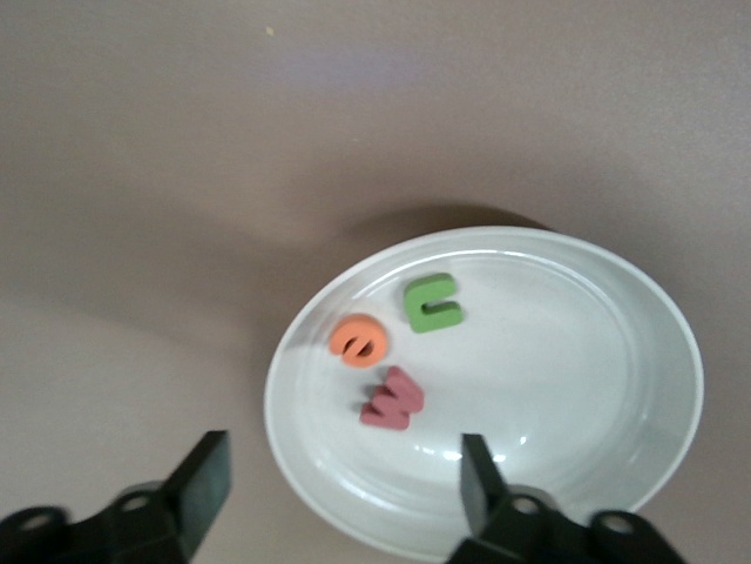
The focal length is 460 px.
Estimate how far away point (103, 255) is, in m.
0.212
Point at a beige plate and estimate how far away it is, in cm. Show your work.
Pixel: (610, 353)
Endpoints: (270, 441), (691, 331)
Apparent size = sqrt((691 - 270)^2 + (441 - 331)^2) = 435 px
Physical size: about 19.1 cm
Depth = focal length * physical size / apparent size = 460 * 19.1 / 435 = 20.2 cm
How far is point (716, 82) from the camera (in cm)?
16.6
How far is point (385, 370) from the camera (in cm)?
22.4
